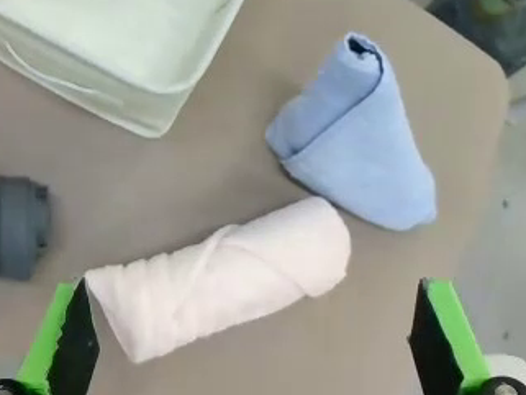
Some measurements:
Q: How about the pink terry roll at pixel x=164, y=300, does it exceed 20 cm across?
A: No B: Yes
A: A: No
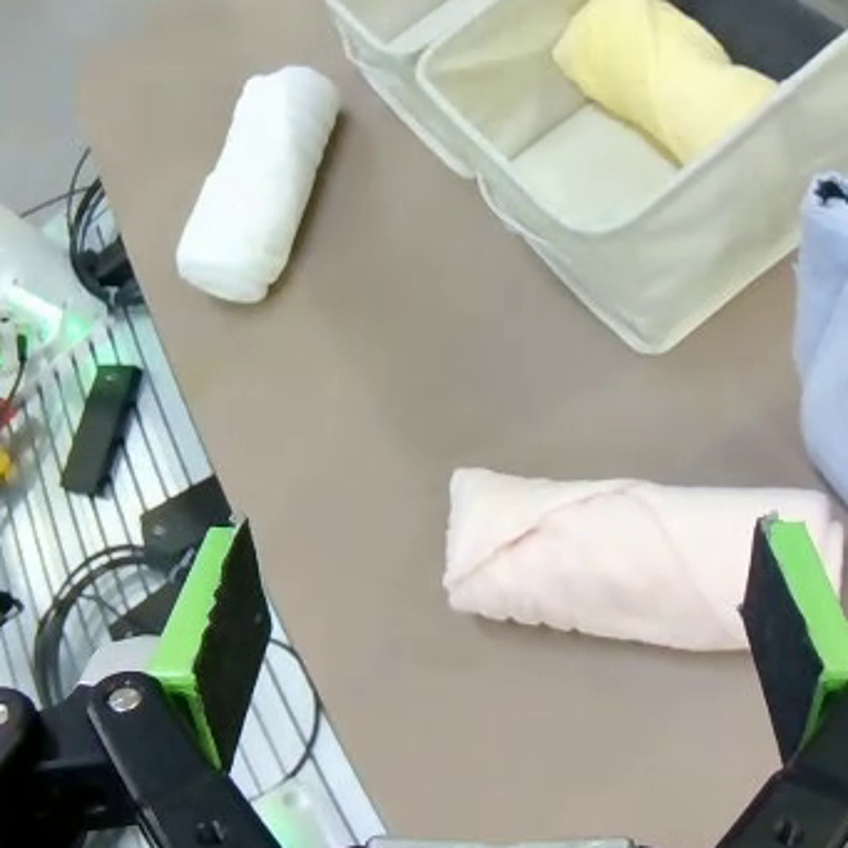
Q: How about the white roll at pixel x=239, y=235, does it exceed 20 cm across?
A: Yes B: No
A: B: No
